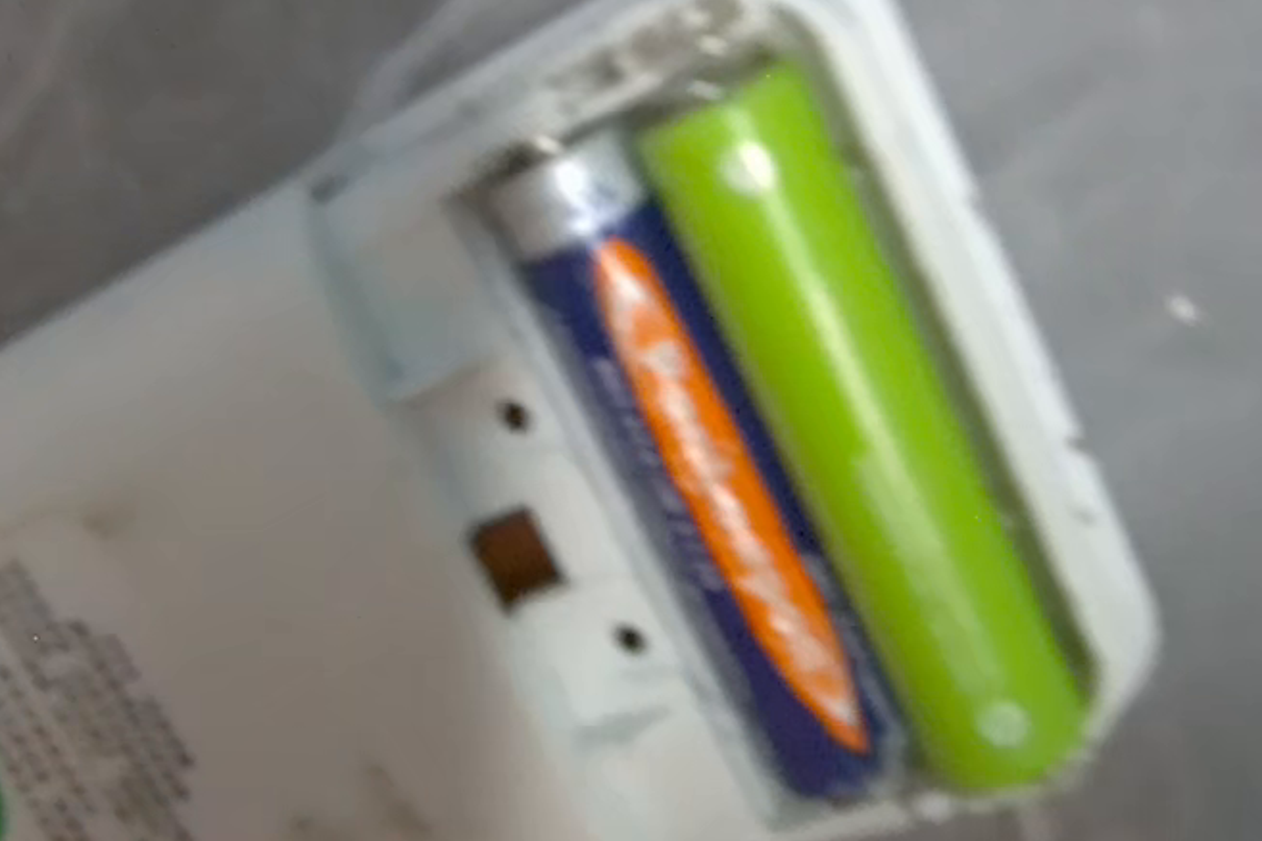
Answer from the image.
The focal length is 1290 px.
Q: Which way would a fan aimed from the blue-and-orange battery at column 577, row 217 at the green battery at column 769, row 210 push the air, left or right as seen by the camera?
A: Right
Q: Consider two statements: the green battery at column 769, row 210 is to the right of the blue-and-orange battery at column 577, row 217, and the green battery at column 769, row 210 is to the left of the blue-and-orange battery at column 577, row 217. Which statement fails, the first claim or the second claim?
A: The second claim
